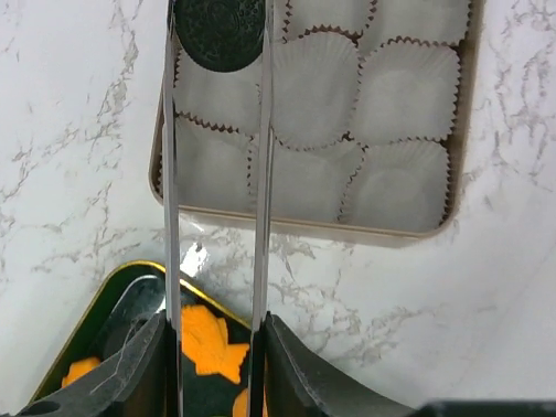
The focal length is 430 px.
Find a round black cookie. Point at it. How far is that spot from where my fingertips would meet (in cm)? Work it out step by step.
Where the fingertips would meet: pixel (216, 326), depth ~ 14.9 cm
Round black cookie: pixel (218, 33), depth ~ 14.3 cm
Ahead = object depth - fingertip depth = 14.3 - 14.9 = -0.6 cm
Right of the fingertips ~ 0.1 cm
Down from the fingertips ~ -9.8 cm
Distance = sqrt(ahead**2 + right**2 + down**2) = sqrt((-0.6)**2 + 0.1**2 + (-9.8)**2) = 9.8 cm
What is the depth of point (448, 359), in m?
0.29
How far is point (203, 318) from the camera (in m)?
0.30
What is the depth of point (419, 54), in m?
0.28
